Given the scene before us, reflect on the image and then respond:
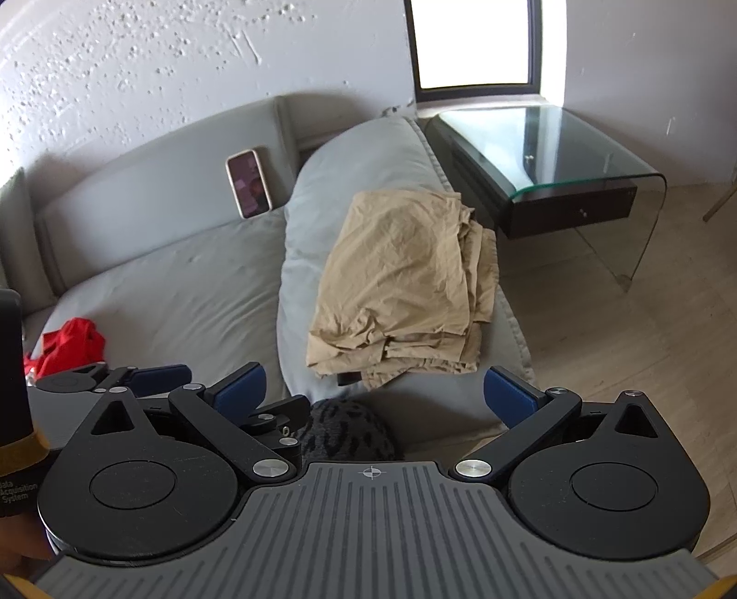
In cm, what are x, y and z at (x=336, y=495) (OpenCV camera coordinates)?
(-0.7, 3.4, 5.1)

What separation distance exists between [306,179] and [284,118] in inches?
7.47

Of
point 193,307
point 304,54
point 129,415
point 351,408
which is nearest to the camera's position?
point 129,415

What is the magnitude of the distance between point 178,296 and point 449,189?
585 millimetres

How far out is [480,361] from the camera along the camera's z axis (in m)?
0.359

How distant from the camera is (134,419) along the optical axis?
0.065 meters

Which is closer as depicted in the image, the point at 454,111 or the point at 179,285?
the point at 179,285

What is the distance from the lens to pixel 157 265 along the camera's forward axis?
2.393 feet

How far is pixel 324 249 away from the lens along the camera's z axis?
55.9 centimetres

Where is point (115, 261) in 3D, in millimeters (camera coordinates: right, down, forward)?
(-781, -98, 805)

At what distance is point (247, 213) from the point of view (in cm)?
79.0

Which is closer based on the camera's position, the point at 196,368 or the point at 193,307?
the point at 196,368

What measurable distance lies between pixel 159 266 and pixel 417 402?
0.707m

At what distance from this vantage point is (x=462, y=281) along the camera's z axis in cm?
38.9

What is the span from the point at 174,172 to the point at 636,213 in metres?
1.255

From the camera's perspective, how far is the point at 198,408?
0.251ft

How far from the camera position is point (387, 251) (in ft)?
1.450

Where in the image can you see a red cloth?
(69, 346)
